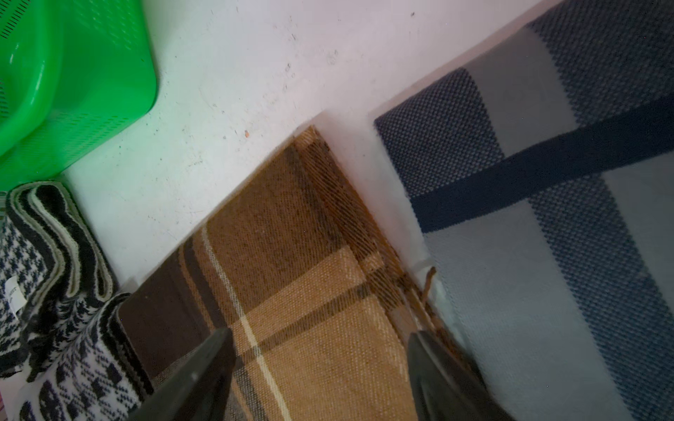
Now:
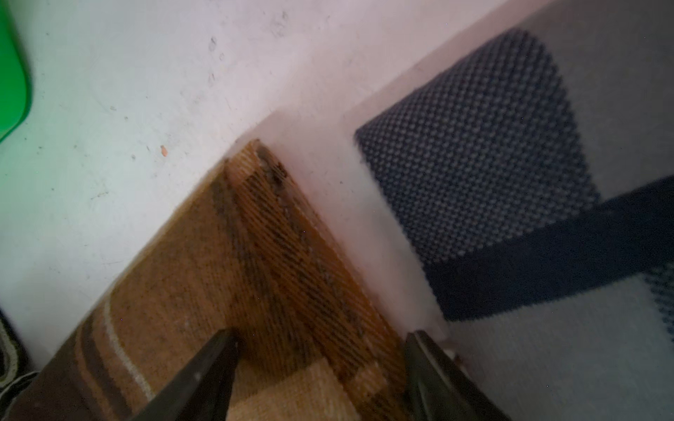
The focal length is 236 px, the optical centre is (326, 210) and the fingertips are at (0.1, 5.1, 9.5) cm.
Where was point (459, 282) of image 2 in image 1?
[430, 207]
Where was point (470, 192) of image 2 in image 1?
[436, 152]
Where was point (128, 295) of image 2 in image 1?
[222, 220]
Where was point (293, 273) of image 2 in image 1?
[332, 199]
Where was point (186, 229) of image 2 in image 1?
[267, 175]
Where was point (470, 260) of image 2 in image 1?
[437, 193]
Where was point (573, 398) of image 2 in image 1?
[492, 274]
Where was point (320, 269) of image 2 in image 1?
[349, 197]
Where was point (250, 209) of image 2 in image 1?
[309, 162]
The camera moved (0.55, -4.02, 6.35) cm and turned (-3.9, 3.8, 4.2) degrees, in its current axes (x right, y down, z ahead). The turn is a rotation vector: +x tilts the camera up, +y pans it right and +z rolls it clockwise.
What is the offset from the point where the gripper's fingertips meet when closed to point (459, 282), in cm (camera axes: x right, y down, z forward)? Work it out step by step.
In image 1: (430, 207)
Lens distortion: small
Without the rotation = (430, 207) rotated by (3.9, -3.8, -4.2) degrees = (411, 184)
Shift in y = 184 - 282 = -98 px
Pixels from centre = 184 - 210 = -26 px
Depth = (focal length * move down - pixels from centre * move ahead) / shift = (236 * (-4.02) - (-26) * 6.35) / (-98) = (-948.72 - (-165.1)) / (-98) = -783.62 / (-98) = 8.0 cm
Right of the camera = (x - centre x) * depth / focal length = (459 - 326) * 8.0 / 236 = 4.5 cm
Down from the camera = (y - centre y) * depth / focal length = (282 - 210) * 8.0 / 236 = 2.4 cm
From the fingertips = (right, down, depth) - fingertips = (4.5, 2.4, 8.0) - (0.1, 5.1, 9.5) = (4.4, -2.7, -1.5) cm
Would closing now pinch that exact spot? no
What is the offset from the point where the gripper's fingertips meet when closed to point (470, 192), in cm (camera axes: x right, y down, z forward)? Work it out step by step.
In image 1: (436, 152)
Lens distortion: small, but non-square pixels can throw off triangulation
Depth: about 7.7 cm
Right of the camera = (x - centre x) * depth / focal length = (470 - 326) * 7.7 / 236 = 4.7 cm
Down from the camera = (y - centre y) * depth / focal length = (192 - 210) * 7.7 / 236 = -0.6 cm
From the fingertips = (right, down, depth) - fingertips = (4.7, -0.6, 7.7) - (0.1, 5.1, 9.5) = (4.6, -5.7, -1.8) cm
Would closing now pinch that exact spot? no
